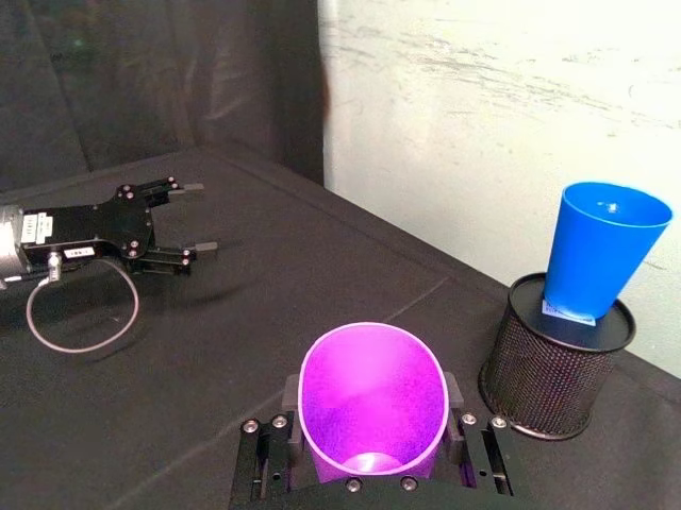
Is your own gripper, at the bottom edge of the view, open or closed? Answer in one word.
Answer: Open
How far does the camera sit from the blue cup seen at (602,251), in inches?
Answer: ~10.0 inches
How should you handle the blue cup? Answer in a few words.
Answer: Grip its sides gently.
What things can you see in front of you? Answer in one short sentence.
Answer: I can see a purple cup, a blue cup, a black mesh container and another robot gripper with a cable.
